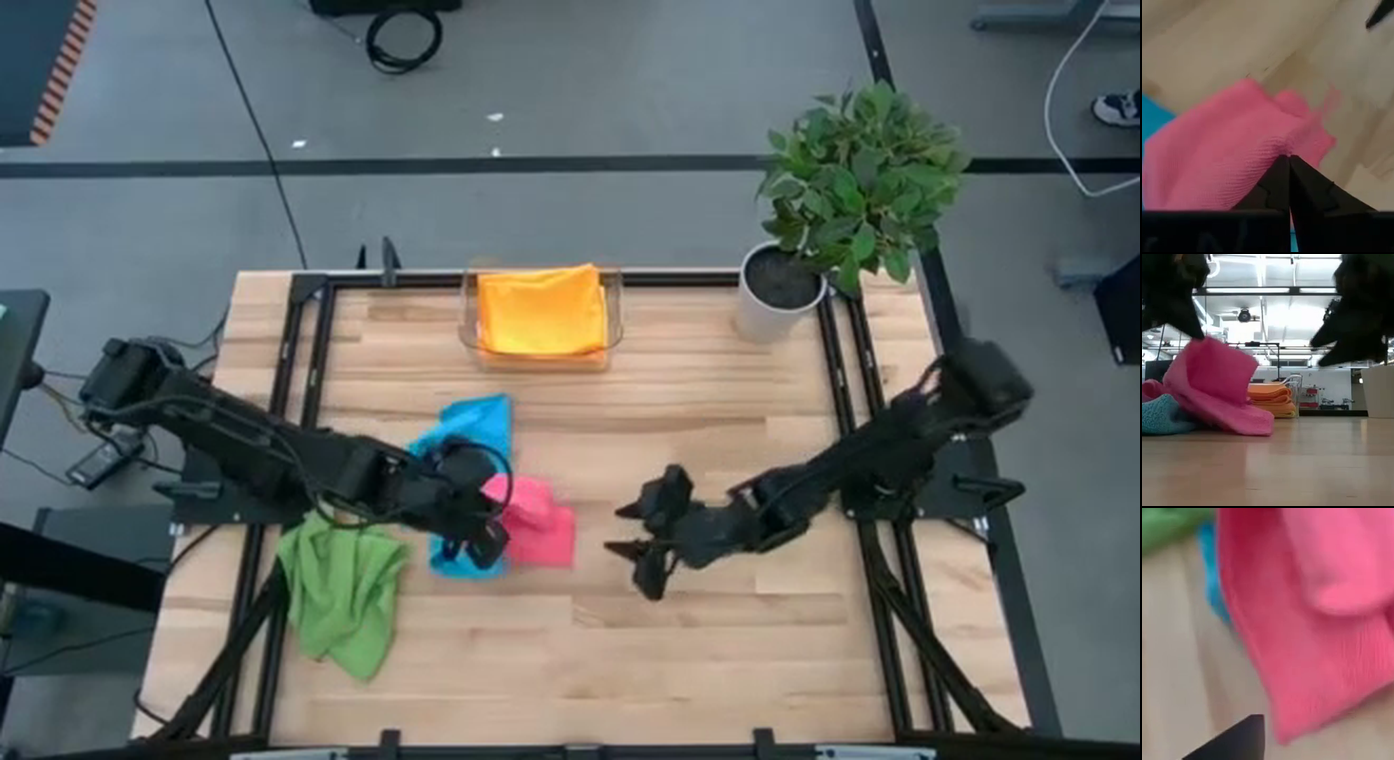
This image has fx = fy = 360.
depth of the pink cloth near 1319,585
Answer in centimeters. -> around 20.7 cm
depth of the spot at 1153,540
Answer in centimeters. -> around 39.9 cm
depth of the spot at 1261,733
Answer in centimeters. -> around 9.7 cm
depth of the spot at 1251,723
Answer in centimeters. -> around 9.6 cm
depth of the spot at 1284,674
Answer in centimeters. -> around 22.6 cm
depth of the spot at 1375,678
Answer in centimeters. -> around 19.7 cm
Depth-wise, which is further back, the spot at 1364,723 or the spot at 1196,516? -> the spot at 1196,516
